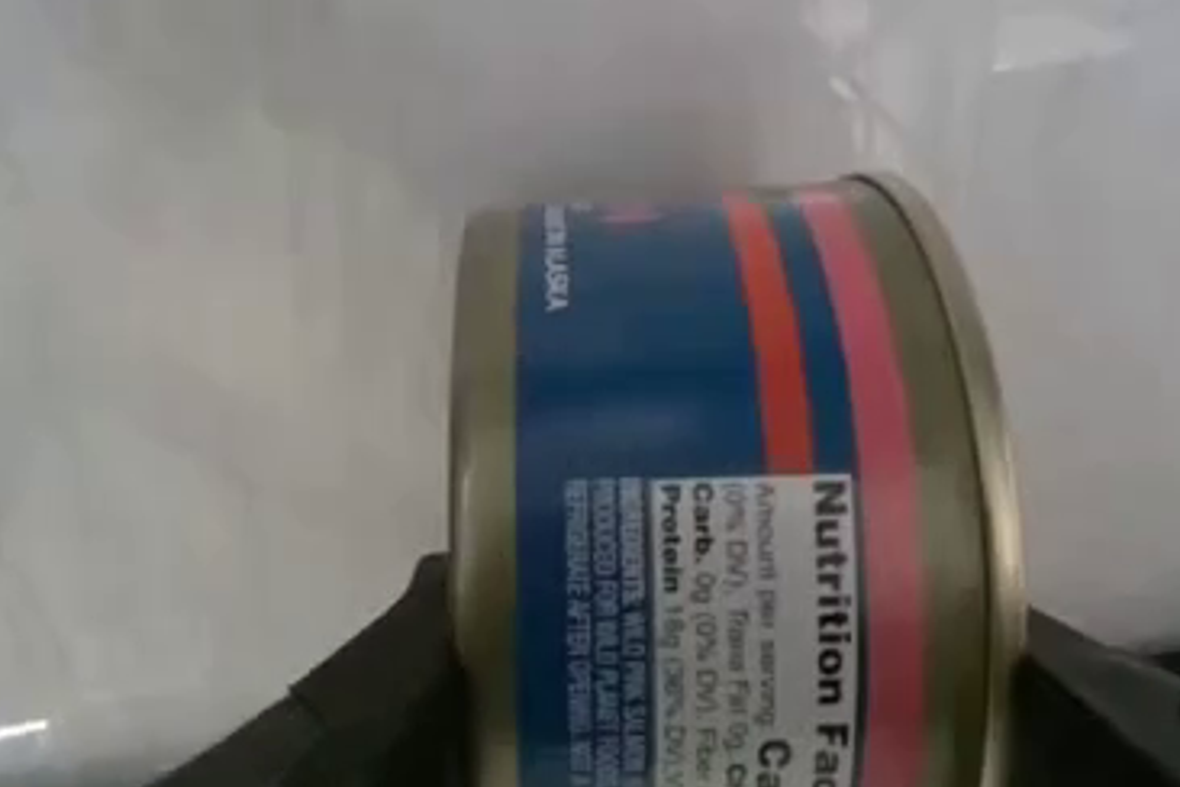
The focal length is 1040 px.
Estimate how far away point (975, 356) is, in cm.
8.9
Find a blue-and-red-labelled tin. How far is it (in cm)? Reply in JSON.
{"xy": [739, 578], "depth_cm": 8.2}
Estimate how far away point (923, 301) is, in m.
0.09
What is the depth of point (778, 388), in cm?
8.6
